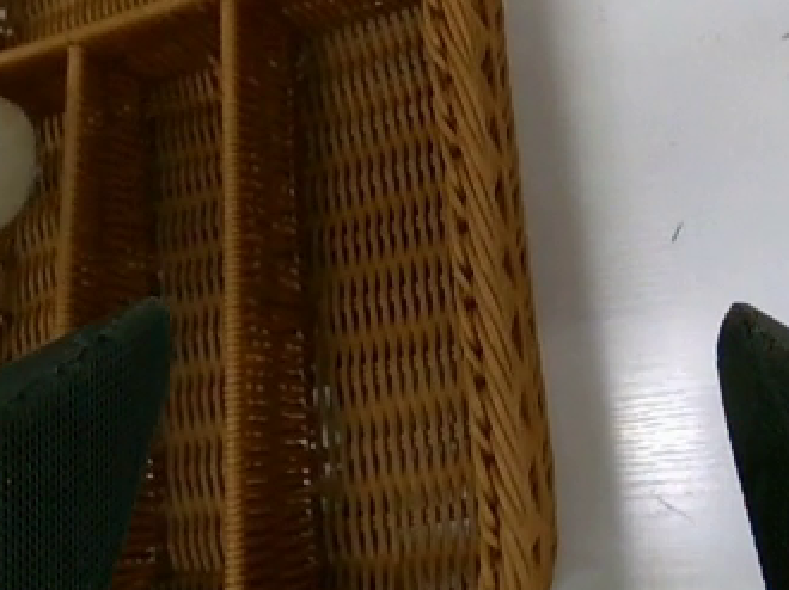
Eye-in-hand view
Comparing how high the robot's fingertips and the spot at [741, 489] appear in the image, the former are higher.
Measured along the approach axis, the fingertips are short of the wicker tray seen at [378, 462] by 7.5 cm.
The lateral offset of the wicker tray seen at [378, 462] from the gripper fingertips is 3.3 cm left.
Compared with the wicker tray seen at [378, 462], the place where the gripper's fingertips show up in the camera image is higher.
